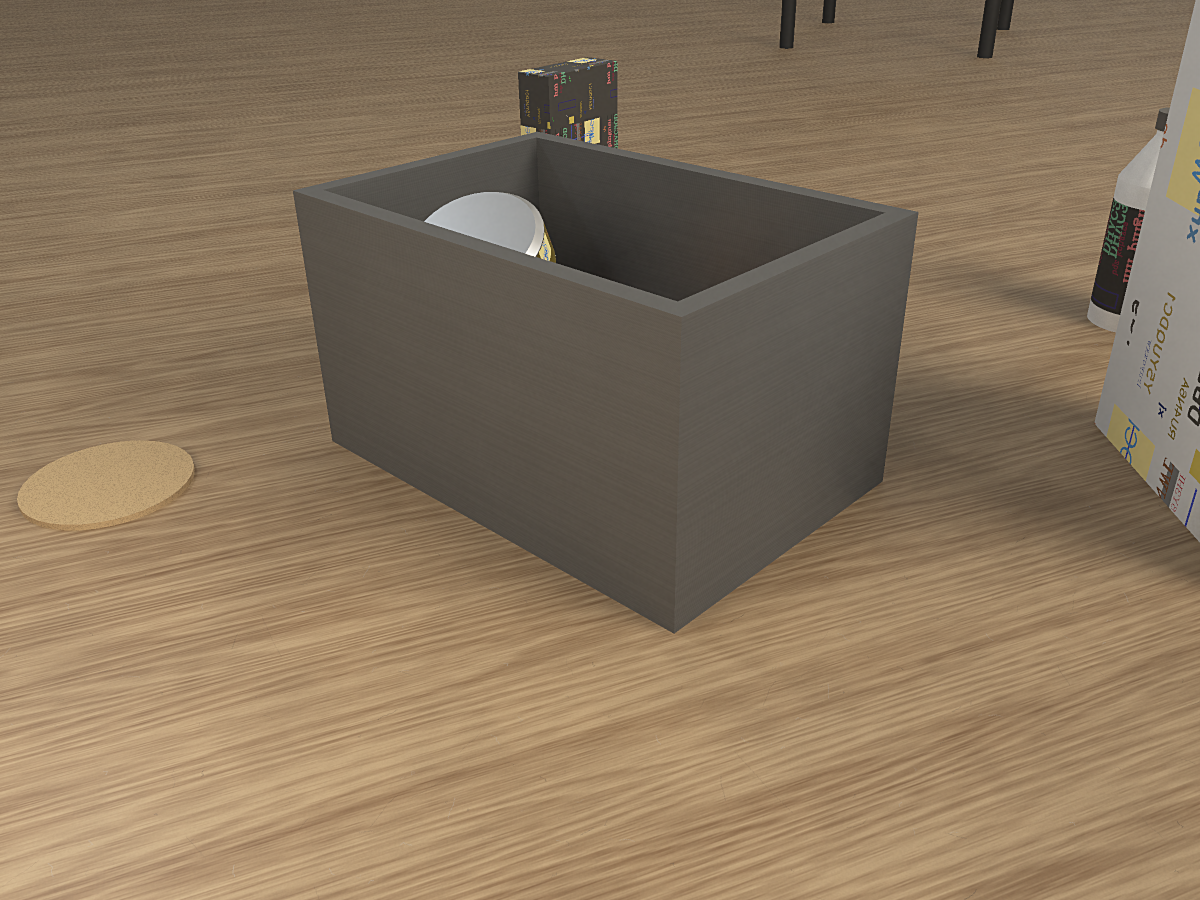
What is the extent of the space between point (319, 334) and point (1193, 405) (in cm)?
51.9

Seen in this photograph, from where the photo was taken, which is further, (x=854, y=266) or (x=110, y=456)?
(x=110, y=456)

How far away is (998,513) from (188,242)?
847 mm

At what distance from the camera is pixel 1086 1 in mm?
2689

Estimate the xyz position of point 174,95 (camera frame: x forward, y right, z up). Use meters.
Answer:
(1.787, -0.717, 0.597)

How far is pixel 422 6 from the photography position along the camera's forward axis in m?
2.815

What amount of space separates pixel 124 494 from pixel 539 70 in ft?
1.727

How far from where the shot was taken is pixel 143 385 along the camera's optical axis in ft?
2.607

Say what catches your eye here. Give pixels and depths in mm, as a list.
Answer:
- coaster (106,485): 659 mm

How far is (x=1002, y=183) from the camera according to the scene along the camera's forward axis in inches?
48.73

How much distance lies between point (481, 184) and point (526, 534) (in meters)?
0.263

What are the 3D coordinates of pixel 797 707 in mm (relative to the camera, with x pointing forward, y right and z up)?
(484, 90, -118)

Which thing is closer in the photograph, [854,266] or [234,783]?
[234,783]

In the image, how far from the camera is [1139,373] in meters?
0.656

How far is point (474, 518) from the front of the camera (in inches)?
24.55

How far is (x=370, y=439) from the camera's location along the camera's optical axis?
0.676 metres

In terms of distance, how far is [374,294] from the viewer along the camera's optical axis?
0.610 meters

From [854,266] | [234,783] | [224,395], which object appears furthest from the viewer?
[224,395]
